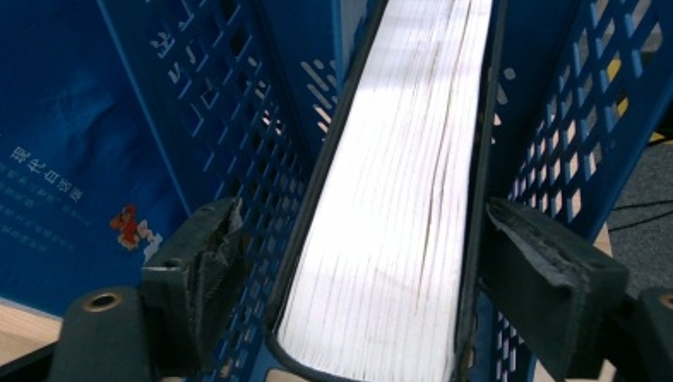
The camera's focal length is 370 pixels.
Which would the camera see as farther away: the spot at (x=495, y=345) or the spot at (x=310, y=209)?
spot at (x=495, y=345)
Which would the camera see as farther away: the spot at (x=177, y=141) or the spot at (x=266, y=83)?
spot at (x=266, y=83)
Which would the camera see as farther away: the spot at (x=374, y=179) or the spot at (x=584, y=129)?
spot at (x=584, y=129)
